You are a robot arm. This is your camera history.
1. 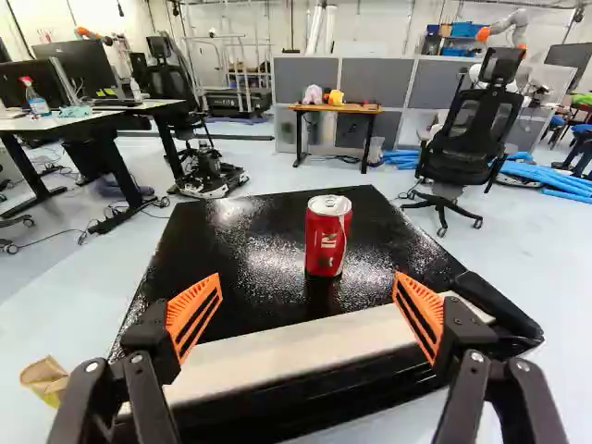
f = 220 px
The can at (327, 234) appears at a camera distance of 0.267 m.
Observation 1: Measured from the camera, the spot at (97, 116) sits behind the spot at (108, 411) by 1.266 m.
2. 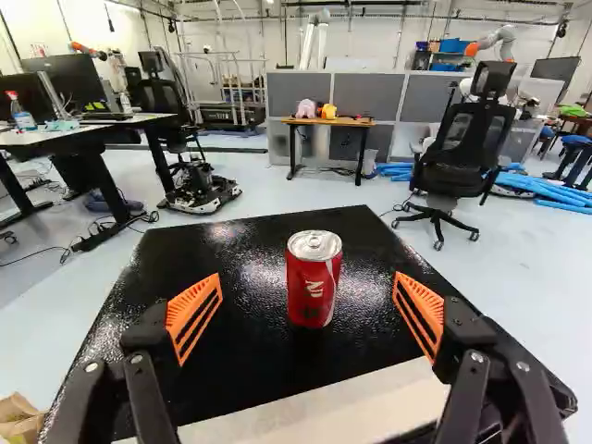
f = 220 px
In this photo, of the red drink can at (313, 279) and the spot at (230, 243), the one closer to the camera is the red drink can at (313, 279).
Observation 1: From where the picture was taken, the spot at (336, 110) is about 2.338 m away.
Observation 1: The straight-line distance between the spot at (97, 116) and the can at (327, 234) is 1.884 m.
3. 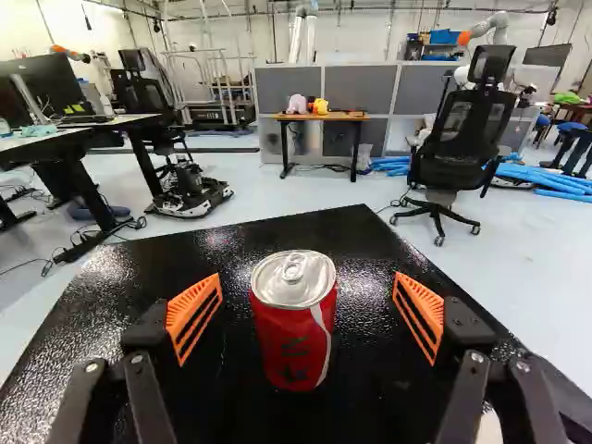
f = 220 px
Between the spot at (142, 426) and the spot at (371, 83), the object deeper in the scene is the spot at (371, 83).
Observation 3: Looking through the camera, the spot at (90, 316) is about 0.242 m away.
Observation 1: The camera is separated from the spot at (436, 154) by 1.677 m.
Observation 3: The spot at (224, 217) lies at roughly 1.993 m from the camera.
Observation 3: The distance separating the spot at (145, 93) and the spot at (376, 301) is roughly 2.637 m.
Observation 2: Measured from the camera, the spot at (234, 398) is 0.205 m away.
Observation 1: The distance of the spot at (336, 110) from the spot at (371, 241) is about 2.357 m.
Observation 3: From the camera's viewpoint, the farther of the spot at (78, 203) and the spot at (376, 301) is the spot at (78, 203).
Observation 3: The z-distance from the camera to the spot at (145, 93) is 1.949 m.
